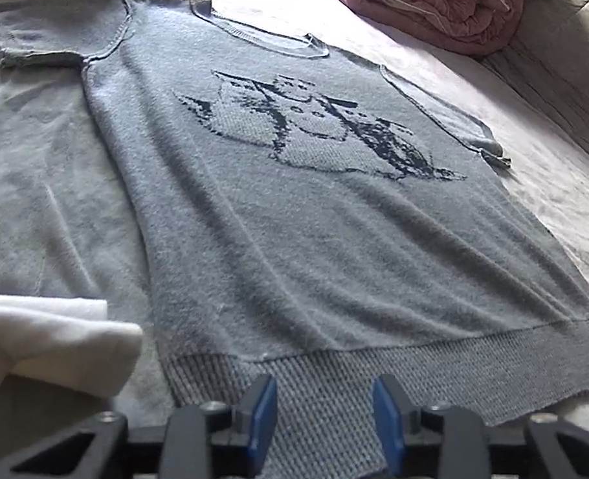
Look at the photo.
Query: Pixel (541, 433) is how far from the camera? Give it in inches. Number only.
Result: 3.1
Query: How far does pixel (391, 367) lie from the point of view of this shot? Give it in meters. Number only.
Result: 0.237
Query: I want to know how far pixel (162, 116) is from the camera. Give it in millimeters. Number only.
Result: 309
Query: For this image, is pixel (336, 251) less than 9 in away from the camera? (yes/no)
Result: No.
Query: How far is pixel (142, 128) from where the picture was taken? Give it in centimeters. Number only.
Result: 30.4
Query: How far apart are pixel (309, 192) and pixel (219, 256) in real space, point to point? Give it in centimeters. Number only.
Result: 10.9
